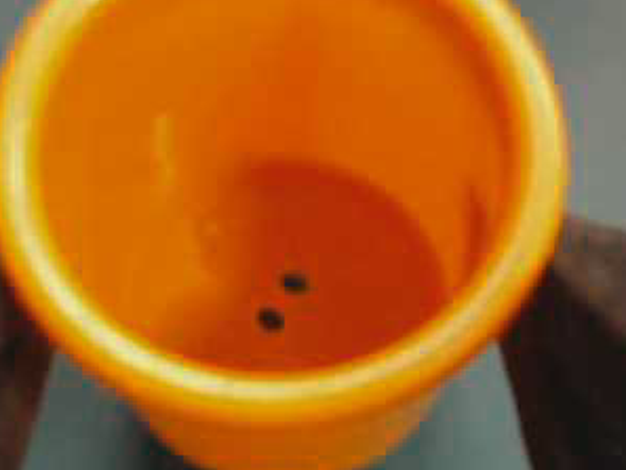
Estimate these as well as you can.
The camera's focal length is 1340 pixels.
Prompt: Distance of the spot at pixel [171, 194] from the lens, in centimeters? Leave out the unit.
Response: 16.0

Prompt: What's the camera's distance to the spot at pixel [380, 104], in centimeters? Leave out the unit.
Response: 15.4

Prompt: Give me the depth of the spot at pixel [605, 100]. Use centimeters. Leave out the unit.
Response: 20.6

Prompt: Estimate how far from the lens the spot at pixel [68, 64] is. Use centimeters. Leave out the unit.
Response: 13.1

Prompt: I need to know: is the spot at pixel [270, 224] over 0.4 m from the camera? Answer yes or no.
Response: no

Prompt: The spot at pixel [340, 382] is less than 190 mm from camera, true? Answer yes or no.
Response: yes

